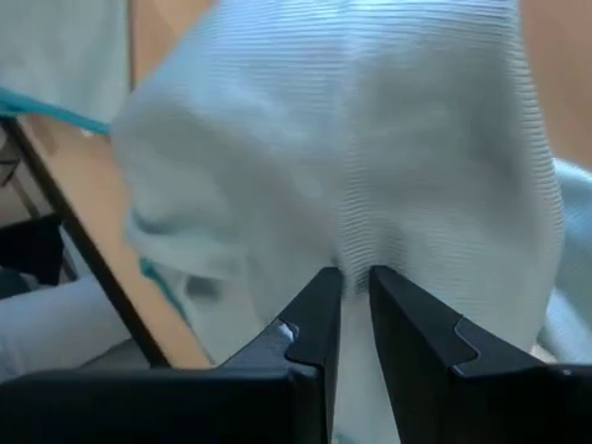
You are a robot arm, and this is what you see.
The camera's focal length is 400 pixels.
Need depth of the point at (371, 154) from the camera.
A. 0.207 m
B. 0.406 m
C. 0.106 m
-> C
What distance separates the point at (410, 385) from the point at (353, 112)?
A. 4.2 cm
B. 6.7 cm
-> B
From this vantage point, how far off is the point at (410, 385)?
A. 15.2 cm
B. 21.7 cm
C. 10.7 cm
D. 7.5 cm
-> D
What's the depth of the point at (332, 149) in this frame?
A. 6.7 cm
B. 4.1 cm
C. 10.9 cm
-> C
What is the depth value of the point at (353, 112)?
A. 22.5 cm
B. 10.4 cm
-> B
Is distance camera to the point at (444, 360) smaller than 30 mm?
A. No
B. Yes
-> A
